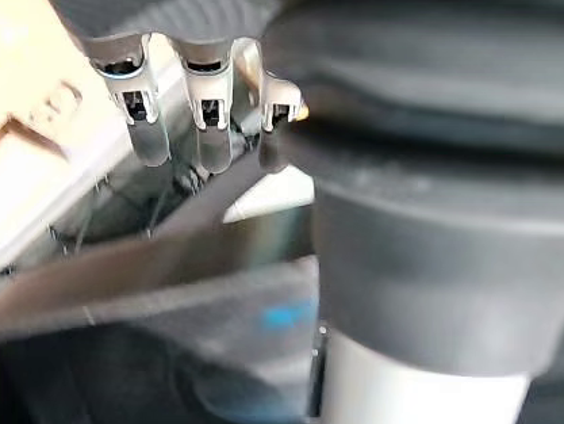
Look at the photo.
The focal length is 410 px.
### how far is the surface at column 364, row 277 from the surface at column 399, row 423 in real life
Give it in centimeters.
It's about 2.4 centimetres.

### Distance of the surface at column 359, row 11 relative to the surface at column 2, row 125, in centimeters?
About 67.5 centimetres apart.

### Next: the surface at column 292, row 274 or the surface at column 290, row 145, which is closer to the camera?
The surface at column 290, row 145.

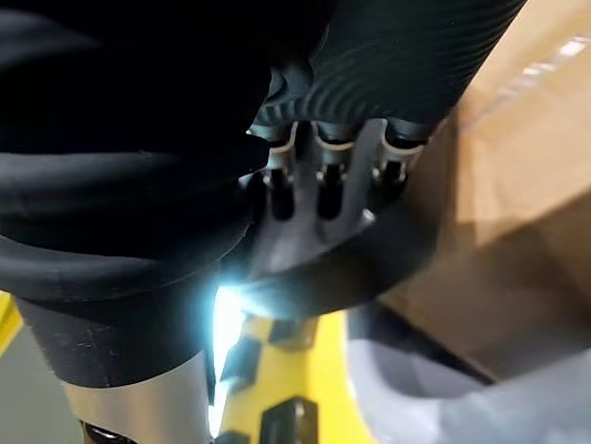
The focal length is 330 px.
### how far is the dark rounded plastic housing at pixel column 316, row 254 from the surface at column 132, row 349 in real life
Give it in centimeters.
It's about 8.1 centimetres.

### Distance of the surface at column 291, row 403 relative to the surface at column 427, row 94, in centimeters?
About 63.3 centimetres apart.

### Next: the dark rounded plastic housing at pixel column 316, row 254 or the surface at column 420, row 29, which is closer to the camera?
The surface at column 420, row 29.

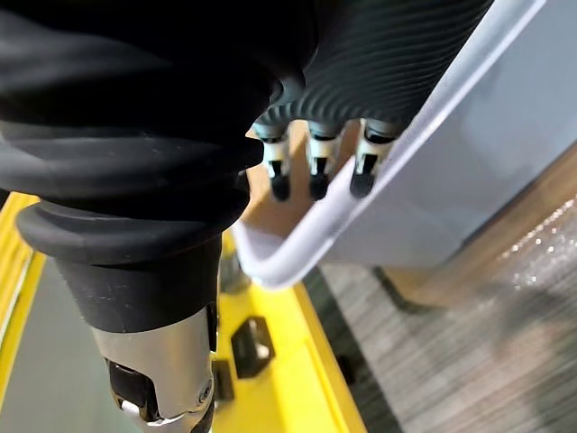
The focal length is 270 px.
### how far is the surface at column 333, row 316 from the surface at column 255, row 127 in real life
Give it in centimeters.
It's about 71.8 centimetres.

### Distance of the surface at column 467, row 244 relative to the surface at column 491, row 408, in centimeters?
About 29.0 centimetres apart.

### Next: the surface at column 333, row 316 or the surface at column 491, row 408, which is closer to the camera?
The surface at column 491, row 408.

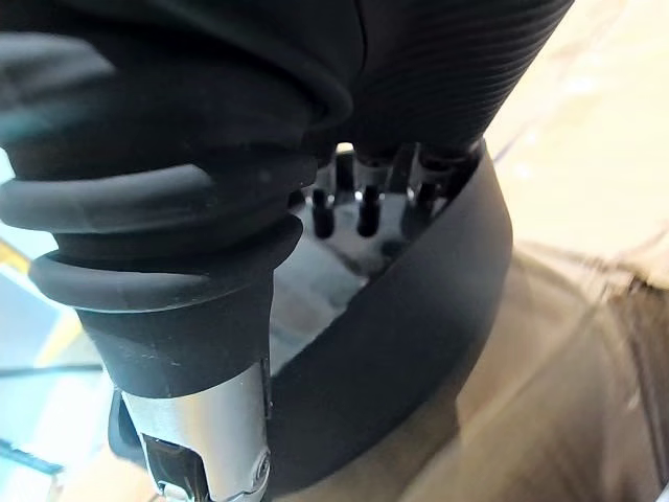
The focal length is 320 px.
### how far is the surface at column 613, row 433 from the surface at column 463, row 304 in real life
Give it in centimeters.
It's about 6.8 centimetres.

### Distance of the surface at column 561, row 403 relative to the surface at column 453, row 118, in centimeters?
About 11.3 centimetres apart.

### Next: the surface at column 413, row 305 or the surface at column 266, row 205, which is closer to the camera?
The surface at column 266, row 205.

